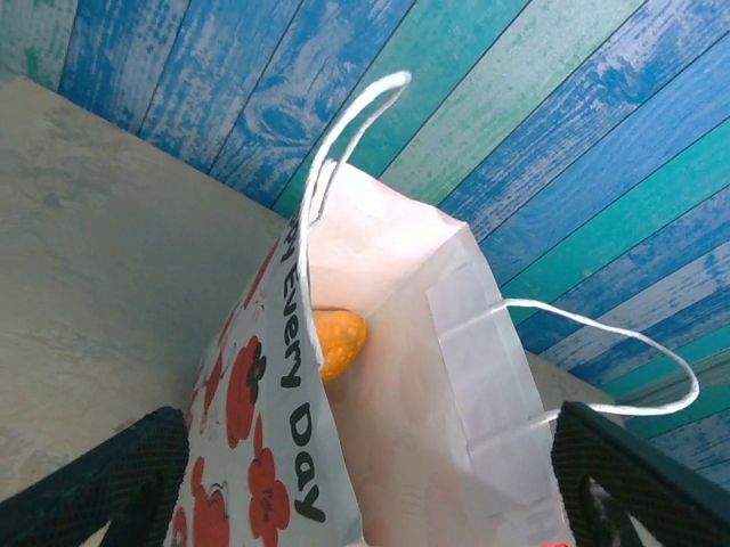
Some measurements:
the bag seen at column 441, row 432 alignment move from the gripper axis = right: 46 millimeters, then down: 145 millimeters
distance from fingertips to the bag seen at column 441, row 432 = 204 millimeters
